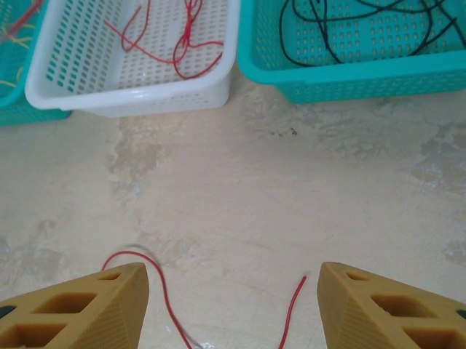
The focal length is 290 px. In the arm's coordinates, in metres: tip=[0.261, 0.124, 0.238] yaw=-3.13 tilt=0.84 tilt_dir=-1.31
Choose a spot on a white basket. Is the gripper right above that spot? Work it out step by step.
White basket: pixel (81, 70)
Where the gripper would land: (292, 274)
Error right in the image ≈ -0.270 m
Error up in the image ≈ 0.269 m
Image right, in the arm's axes = (cos(yaw), sin(yaw)) = (cos(-3.13), sin(-3.13)) = (-1.000, -0.012)
Image up, in the arm's axes = (-sin(yaw), cos(yaw)) = (0.012, -1.000)
Move = error right · image right + error up · image up = -0.270 · (-1.000, -0.012) + 0.269 · (0.012, -1.000) = (0.273, -0.266) m
New position = tip + move = (0.261, 0.124) + (0.273, -0.266) = (0.534, -0.142) m
Distance to move = √(0.273² + (-0.266)²) = 0.381 m
Lined up (within 0.02 m)? 0.381 ≥ 0.02, so no
